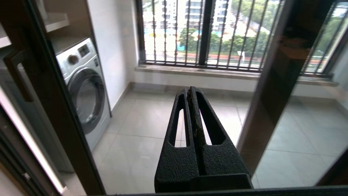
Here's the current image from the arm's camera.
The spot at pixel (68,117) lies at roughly 20.7 inches from the camera.
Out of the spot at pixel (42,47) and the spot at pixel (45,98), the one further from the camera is the spot at pixel (45,98).
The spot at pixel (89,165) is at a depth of 26.2 inches.
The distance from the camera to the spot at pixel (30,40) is 15.6 inches.
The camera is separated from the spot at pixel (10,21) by 14.6 inches.
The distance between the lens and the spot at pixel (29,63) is 16.5 inches.
